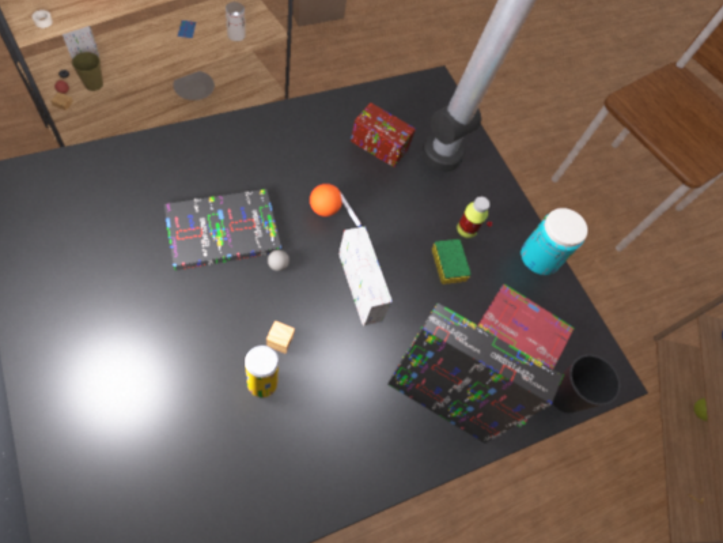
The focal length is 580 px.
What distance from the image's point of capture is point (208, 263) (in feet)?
3.76

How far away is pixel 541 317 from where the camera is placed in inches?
46.64

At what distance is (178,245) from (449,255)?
1.787ft

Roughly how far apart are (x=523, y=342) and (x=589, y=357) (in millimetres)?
132

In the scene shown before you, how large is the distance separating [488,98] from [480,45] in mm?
1632

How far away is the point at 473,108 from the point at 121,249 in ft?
2.48

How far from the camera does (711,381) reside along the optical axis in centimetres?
185.1

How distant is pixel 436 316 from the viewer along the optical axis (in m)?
0.86

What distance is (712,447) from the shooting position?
175.1 cm

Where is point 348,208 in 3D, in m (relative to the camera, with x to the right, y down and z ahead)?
(-0.028, -0.134, 1.253)

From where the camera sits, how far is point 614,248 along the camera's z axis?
7.655 feet

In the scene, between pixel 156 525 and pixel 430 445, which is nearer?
pixel 156 525

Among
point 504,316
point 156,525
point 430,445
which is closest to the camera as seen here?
point 156,525

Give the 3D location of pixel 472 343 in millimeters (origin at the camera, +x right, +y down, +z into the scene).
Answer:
(160, 104, 847)

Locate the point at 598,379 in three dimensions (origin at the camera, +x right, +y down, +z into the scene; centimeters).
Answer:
(43.7, 19.8, 108.6)

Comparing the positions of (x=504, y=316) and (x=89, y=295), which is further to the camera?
(x=504, y=316)

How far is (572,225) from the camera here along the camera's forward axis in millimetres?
1160

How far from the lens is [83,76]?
6.064 ft

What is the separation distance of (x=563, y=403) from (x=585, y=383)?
0.228 feet

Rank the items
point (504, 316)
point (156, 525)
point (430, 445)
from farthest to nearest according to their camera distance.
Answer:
point (504, 316) > point (430, 445) > point (156, 525)

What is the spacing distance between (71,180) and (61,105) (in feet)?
2.69

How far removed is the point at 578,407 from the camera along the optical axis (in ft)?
3.48
